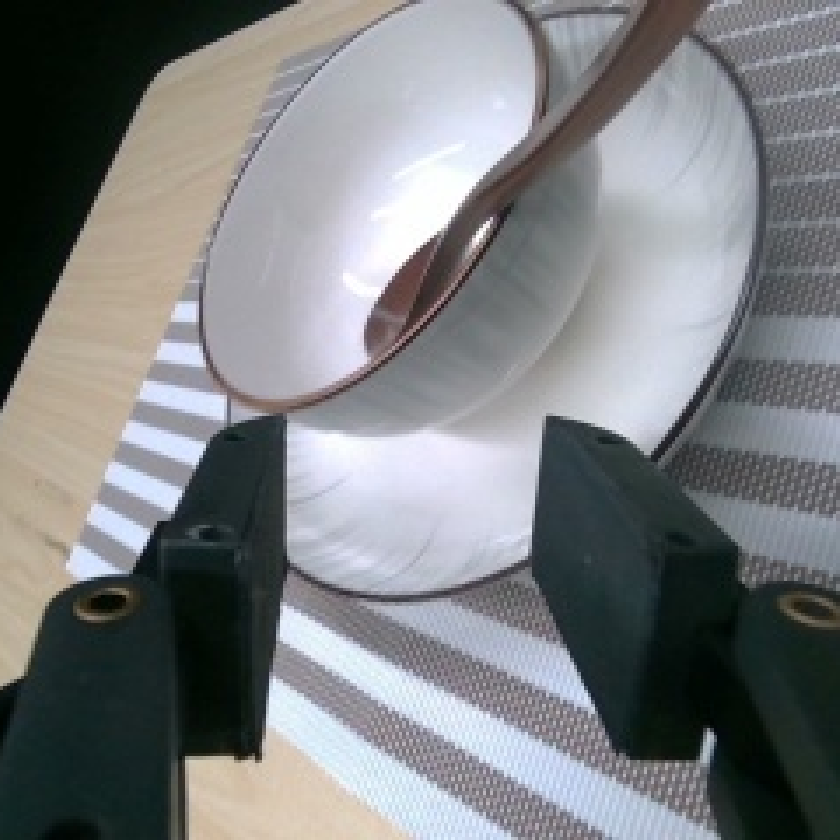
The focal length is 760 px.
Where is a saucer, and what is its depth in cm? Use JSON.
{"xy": [407, 502], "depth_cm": 22.9}
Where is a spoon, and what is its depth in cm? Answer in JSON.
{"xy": [652, 33], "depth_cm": 10.9}
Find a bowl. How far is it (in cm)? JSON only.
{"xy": [428, 92], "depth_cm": 21.0}
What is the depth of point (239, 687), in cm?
7.7
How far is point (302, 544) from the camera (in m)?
0.228
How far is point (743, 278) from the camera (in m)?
0.154
